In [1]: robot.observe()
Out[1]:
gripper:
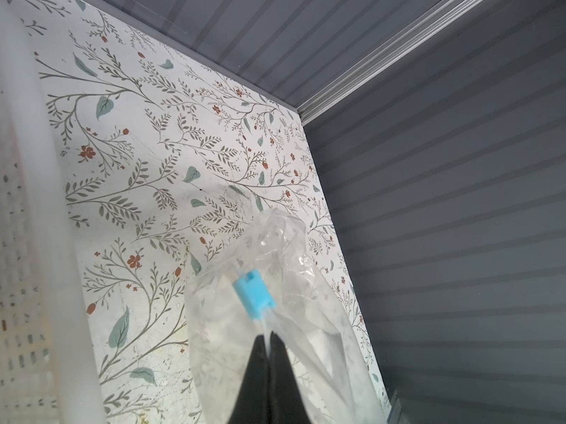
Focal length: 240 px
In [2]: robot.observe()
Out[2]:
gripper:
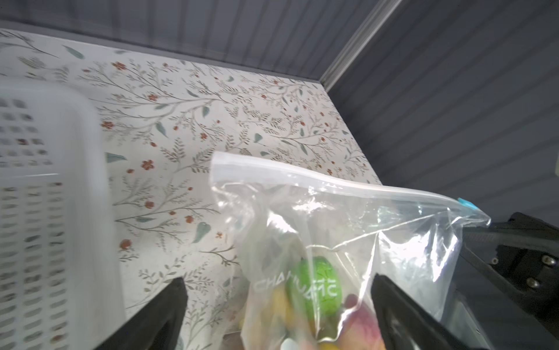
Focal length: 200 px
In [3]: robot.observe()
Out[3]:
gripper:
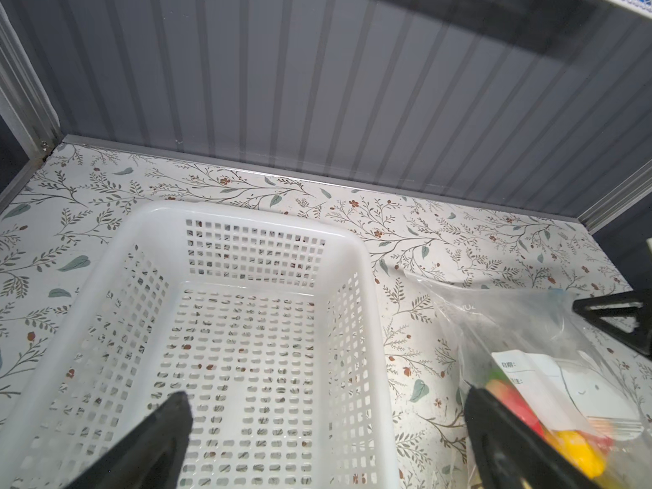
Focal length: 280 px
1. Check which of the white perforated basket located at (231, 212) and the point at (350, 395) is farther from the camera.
the white perforated basket located at (231, 212)
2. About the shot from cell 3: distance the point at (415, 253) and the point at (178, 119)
47.2cm
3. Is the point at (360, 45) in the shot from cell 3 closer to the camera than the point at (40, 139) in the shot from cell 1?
no
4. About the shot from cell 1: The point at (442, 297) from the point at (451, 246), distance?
10.8cm
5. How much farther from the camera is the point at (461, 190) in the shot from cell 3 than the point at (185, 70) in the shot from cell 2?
22.7cm
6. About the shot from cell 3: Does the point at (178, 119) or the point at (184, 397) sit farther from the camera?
the point at (178, 119)
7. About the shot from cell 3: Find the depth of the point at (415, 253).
50.2cm
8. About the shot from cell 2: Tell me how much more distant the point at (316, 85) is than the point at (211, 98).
28.5cm
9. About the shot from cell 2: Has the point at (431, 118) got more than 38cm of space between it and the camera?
yes
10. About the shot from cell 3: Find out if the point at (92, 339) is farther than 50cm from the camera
no
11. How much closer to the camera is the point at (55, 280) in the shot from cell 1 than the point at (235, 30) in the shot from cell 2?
36.5cm
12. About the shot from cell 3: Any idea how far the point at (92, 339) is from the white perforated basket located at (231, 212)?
16.4cm
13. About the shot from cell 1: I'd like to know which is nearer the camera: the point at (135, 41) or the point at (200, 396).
the point at (200, 396)
